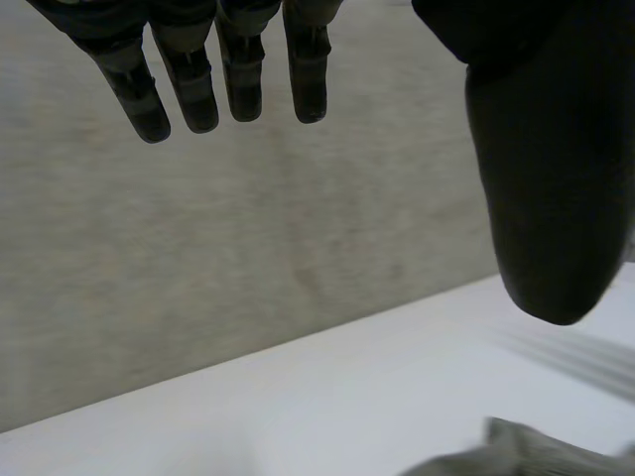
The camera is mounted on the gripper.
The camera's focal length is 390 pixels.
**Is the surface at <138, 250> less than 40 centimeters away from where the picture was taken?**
No

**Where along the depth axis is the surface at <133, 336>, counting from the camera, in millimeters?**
Approx. 610 millimeters

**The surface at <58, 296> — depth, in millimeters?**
Approx. 571 millimeters

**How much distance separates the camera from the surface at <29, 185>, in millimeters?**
Approx. 546 millimeters

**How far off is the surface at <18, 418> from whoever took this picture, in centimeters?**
Approx. 56.7 centimeters

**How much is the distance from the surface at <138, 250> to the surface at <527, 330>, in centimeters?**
Approx. 63.5 centimeters

